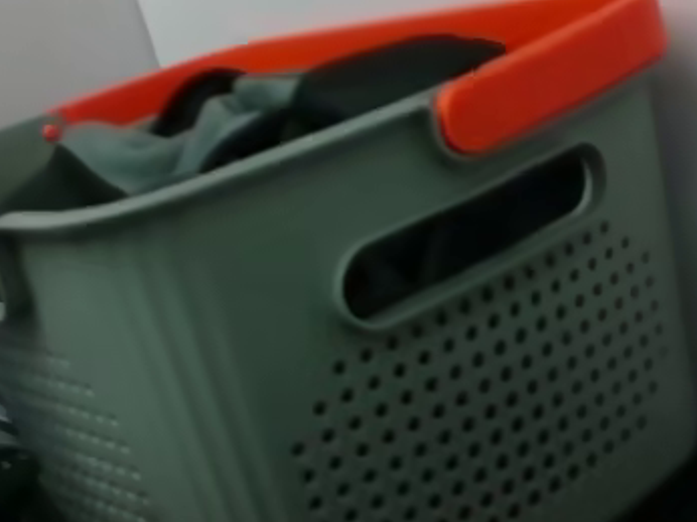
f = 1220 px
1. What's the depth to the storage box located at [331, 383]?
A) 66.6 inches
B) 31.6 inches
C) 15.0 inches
C
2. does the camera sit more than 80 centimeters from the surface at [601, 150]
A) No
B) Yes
A
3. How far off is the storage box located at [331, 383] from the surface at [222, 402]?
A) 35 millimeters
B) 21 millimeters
A
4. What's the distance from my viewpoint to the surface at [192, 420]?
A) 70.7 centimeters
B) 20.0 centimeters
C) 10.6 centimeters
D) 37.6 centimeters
D
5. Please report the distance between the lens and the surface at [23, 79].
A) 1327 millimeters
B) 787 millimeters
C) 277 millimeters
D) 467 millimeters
B
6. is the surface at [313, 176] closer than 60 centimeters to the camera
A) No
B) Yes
B
